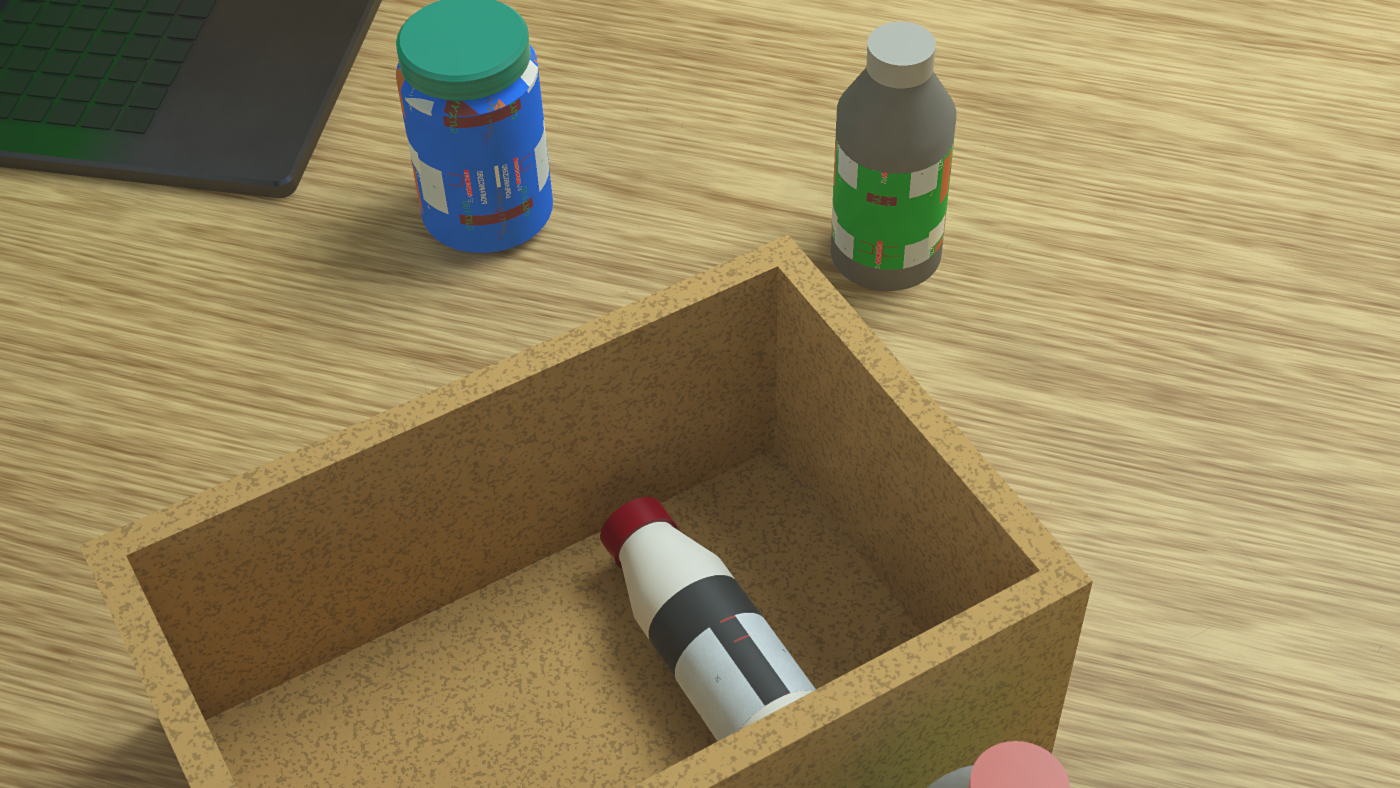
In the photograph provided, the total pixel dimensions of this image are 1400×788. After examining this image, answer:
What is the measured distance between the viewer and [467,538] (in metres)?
0.780

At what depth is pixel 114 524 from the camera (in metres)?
0.839

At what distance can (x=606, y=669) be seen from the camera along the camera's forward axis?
0.782 m

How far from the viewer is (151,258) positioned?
945mm

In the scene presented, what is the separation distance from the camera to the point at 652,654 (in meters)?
0.786

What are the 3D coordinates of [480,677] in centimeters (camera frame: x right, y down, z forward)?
(-9.0, 11.6, 78.1)

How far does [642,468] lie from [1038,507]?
0.175 metres

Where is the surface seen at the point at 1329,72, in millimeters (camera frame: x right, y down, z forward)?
(336, -172, 1016)

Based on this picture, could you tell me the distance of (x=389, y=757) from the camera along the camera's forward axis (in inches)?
29.82

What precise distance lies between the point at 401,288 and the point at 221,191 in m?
0.120

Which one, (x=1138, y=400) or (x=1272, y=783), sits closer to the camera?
(x=1272, y=783)

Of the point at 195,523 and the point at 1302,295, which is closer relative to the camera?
the point at 195,523

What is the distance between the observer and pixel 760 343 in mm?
795

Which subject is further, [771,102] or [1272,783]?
[771,102]

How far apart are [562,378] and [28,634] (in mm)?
261

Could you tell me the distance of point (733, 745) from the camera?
0.625m

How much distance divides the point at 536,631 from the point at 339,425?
151mm
